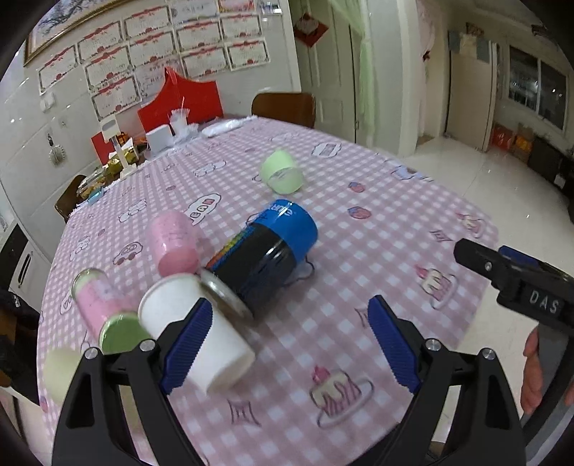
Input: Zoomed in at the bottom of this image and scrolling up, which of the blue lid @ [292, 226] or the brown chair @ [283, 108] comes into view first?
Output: The blue lid.
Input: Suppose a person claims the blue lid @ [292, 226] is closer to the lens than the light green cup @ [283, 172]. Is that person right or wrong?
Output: Right.
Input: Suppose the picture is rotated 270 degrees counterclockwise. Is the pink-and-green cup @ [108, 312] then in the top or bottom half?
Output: Top.
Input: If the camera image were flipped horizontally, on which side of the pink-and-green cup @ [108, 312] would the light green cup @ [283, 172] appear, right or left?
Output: Left.
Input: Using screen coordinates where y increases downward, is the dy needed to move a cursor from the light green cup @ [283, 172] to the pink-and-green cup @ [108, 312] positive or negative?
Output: Positive.
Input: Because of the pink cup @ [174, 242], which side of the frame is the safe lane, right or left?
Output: Right.
